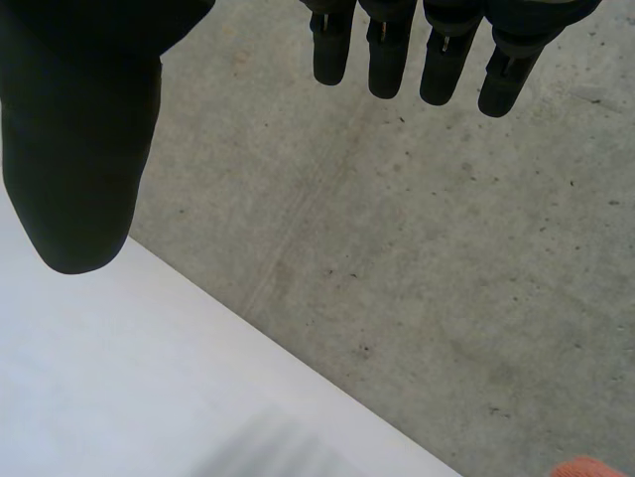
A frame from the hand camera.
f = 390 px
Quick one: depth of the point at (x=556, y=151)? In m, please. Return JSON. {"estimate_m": 0.562}
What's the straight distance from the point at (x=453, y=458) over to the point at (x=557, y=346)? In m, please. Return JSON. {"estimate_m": 0.221}
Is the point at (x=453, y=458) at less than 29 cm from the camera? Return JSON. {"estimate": false}
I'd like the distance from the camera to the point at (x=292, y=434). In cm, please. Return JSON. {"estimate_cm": 43.2}
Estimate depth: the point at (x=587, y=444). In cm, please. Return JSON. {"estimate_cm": 52.4}
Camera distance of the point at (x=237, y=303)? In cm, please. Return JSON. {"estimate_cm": 69.3}
